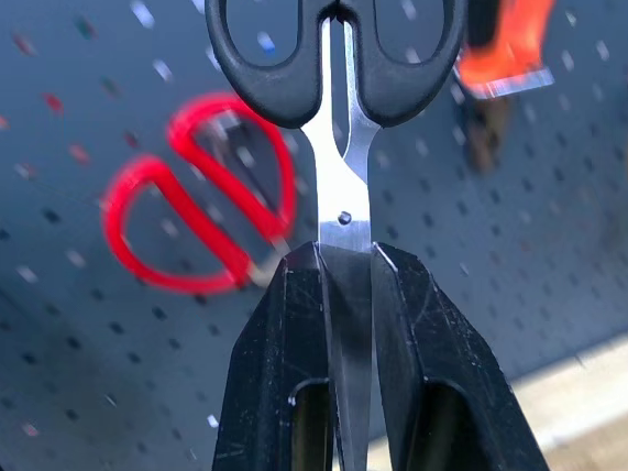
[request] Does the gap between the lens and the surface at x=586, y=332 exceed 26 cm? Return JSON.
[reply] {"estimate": true}
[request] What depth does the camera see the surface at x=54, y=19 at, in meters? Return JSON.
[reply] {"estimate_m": 0.185}
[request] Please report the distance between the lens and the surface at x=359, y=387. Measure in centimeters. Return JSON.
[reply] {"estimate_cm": 10.2}
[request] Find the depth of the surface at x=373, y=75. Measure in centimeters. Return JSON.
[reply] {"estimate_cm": 9.6}
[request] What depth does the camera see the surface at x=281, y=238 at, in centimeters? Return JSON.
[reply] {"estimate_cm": 24.7}
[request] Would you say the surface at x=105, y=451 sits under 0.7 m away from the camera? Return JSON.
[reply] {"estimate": true}
